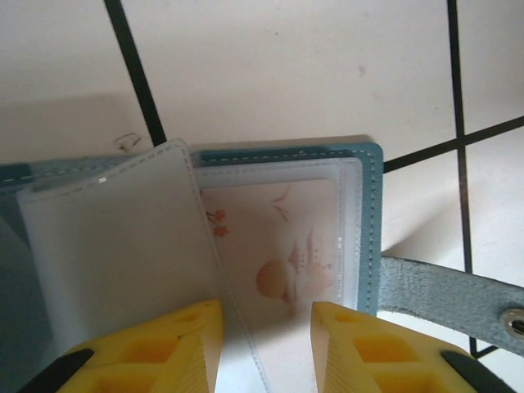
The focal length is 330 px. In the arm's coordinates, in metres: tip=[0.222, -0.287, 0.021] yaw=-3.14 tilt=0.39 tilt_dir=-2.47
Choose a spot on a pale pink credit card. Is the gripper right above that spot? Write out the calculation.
Pale pink credit card: pixel (278, 245)
Where the gripper would land: (259, 306)
Error right in the image ≈ 0.006 m
Error up in the image ≈ 0.019 m
Image right, in the arm's axes = (cos(yaw), sin(yaw)) = (cos(-3.14), sin(-3.14)) = (-1.000, -0.002)
Image up, in the arm's axes = (-sin(yaw), cos(yaw)) = (0.002, -1.000)
Move = error right × image right + error up × image up = 0.006 × (-1.000, -0.002) + 0.019 × (0.002, -1.000) = (-0.006, -0.019) m
Target = tip + move = (0.222, -0.287) + (-0.006, -0.019) = (0.216, -0.306) m
Length of the move = √((-0.006)² + (-0.019)²) = 0.01992 m
Lined up (within 0.02 m)? 0.01992 < 0.02, so yes
